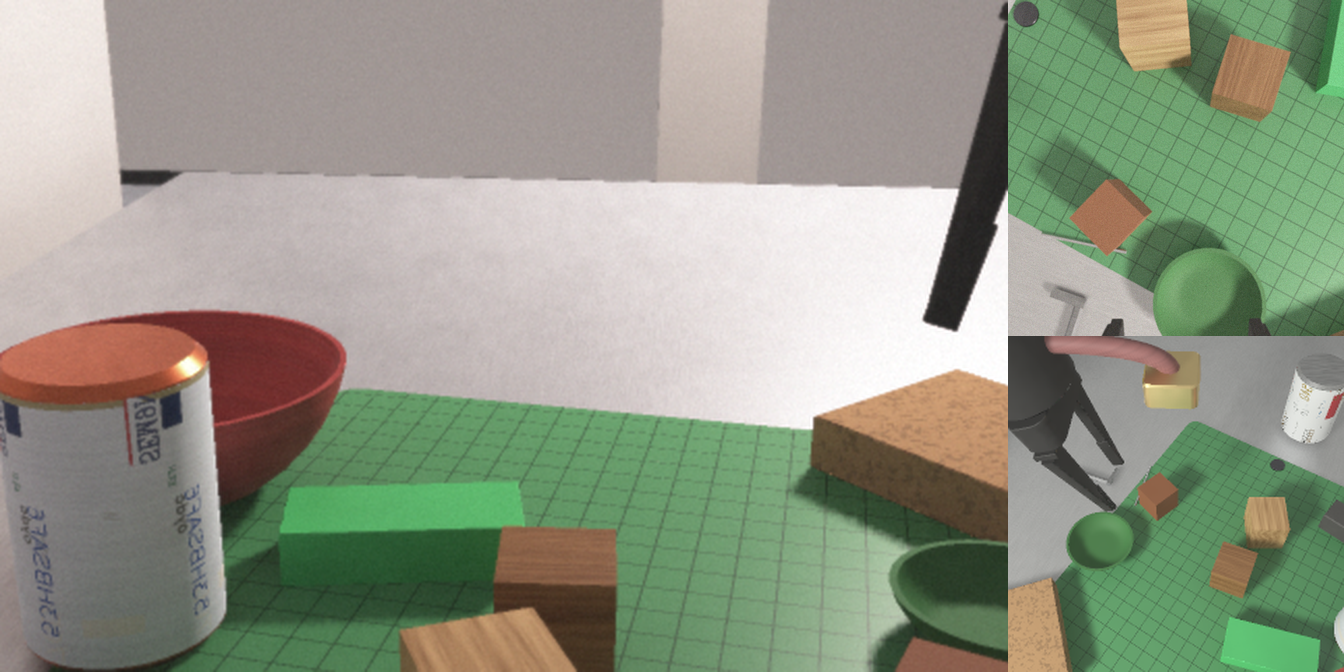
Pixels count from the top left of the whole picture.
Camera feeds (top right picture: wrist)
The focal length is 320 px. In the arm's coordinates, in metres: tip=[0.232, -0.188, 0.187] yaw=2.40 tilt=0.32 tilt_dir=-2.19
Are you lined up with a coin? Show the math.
Coin: pixel (1026, 14)
Where the gripper would land: (1192, 260)
Gap right in the picture: about -0.136 m
Gap up in the picture: about 0.199 m
Picture right, in the arm's axes = (cos(yaw), sin(yaw)) = (cos(2.40), sin(2.40)) = (-0.737, 0.675)
Picture up, in the arm's axes = (-sin(yaw), cos(yaw)) = (-0.675, -0.737)
Move = gap right * picture right + gap up * picture up = -0.136 * (-0.737, 0.675) + 0.199 * (-0.675, -0.737) = (-0.034, -0.238) m
New position = tip + move = (0.232, -0.188) + (-0.034, -0.238) = (0.198, -0.426) m
Length of the move = sqrt((-0.034)^2 + (-0.238)^2) = 0.240 m
Lined up (within 0.02 m)? 0.240 >= 0.02, so no
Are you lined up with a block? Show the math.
Block: pixel (1110, 215)
Where the gripper would land: (1192, 260)
Gap right in the picture: about -0.056 m
Gap up in the picture: about 0.037 m
Picture right, in the arm's axes = (cos(yaw), sin(yaw)) = (cos(2.40), sin(2.40)) = (-0.737, 0.675)
Picture up, in the arm's axes = (-sin(yaw), cos(yaw)) = (-0.675, -0.737)
Move = gap right * picture right + gap up * picture up = -0.056 * (-0.737, 0.675) + 0.037 * (-0.675, -0.737) = (0.016, -0.065) m
New position = tip + move = (0.232, -0.188) + (0.016, -0.065) = (0.248, -0.253) m
Length of the move = sqrt(0.016^2 + (-0.065)^2) = 0.067 m
Lined up (within 0.02 m)? 0.067 >= 0.02, so no
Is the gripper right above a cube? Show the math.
Cube: pixel (1249, 78)
Where the gripper would land: (1192, 260)
Gap right in the picture: about 0.040 m
Gap up in the picture: about 0.130 m
Picture right, in the arm's axes = (cos(yaw), sin(yaw)) = (cos(2.40), sin(2.40)) = (-0.737, 0.675)
Picture up, in the arm's axes = (-sin(yaw), cos(yaw)) = (-0.675, -0.737)
Move = gap right * picture right + gap up * picture up = 0.040 * (-0.737, 0.675) + 0.130 * (-0.675, -0.737) = (-0.117, -0.069) m
New position = tip + move = (0.232, -0.188) + (-0.117, -0.069) = (0.115, -0.257) m
Length of the move = sqrt((-0.117)^2 + (-0.069)^2) = 0.136 m
Lined up (within 0.02 m)? 0.136 >= 0.02, so no
